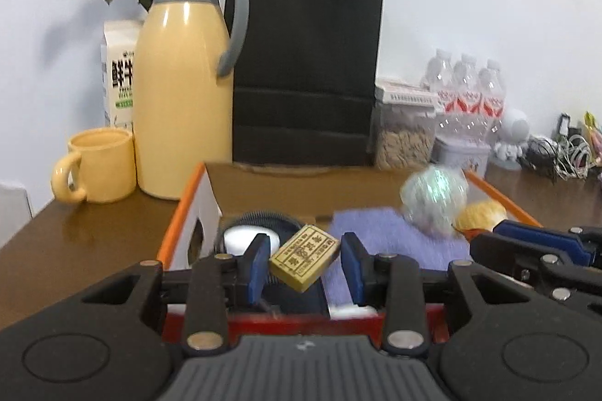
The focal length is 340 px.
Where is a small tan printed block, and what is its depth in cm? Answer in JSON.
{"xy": [304, 258], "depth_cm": 14.1}
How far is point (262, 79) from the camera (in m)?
0.539
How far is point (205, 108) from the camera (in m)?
0.407
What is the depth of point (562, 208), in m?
0.483
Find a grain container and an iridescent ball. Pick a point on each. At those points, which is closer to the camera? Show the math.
Grain container: at (405, 129), depth ~ 56.4 cm
Iridescent ball: at (435, 197), depth ~ 26.8 cm
Compare the depths: 26.8 < 56.4
Answer: iridescent ball
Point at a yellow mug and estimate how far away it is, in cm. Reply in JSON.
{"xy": [102, 166], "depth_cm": 37.9}
